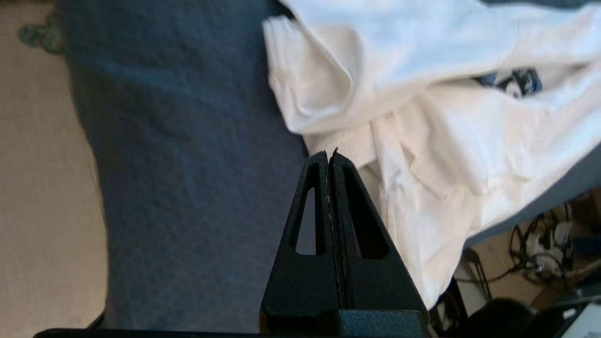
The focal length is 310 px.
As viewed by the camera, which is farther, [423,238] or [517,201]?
[517,201]

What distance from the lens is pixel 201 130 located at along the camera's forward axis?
0.18 meters

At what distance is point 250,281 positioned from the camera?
0.630 ft

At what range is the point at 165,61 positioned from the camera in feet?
0.58

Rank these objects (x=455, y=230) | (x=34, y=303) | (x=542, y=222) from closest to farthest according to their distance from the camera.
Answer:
(x=455, y=230), (x=34, y=303), (x=542, y=222)

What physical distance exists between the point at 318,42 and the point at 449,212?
0.15 m

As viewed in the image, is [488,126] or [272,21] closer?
[272,21]

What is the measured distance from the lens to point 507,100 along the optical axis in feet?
0.84

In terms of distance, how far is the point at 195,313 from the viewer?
0.18 metres

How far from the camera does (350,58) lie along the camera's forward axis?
17.5cm

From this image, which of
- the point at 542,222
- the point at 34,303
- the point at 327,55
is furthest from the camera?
the point at 542,222

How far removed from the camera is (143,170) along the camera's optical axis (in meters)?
0.17

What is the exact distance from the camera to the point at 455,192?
0.740 ft

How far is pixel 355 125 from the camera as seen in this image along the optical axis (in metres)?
0.19

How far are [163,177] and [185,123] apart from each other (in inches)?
1.31

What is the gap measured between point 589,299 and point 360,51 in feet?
1.63

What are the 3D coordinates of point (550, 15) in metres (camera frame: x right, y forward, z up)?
(0.272, 0.327, 0.172)

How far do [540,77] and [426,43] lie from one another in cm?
20.3

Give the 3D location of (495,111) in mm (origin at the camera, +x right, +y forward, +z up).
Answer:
(160, 248, 51)

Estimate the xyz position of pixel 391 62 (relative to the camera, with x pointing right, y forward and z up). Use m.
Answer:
(0.055, 0.181, 0.066)

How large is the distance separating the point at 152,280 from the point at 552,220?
5.013 feet

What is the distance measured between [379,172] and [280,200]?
0.07 meters

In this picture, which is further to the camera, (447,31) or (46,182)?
(46,182)
